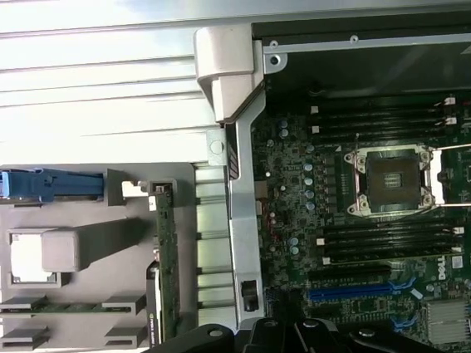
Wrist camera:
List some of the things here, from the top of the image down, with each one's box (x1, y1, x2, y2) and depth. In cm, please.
gray component tray: [0, 163, 198, 348], 36.5 cm
blue plastic connector: [0, 168, 104, 203], 23.1 cm
blue plastic connector: [309, 277, 416, 302], 35.2 cm

